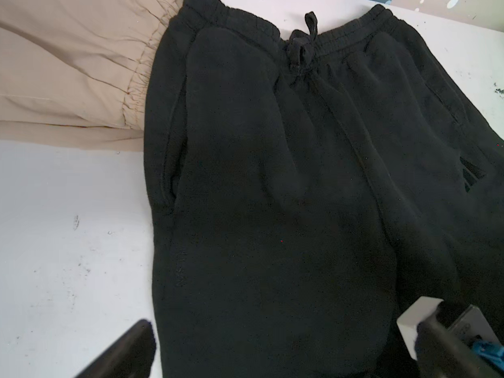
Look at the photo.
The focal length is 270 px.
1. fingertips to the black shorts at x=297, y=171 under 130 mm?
no
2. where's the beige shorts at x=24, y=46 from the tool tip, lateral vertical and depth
left by 230 mm, up by 76 mm, forward by 208 mm
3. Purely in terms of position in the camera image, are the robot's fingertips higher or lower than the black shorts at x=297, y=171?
lower
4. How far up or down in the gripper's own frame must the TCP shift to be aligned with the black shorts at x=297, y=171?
down by 36 mm
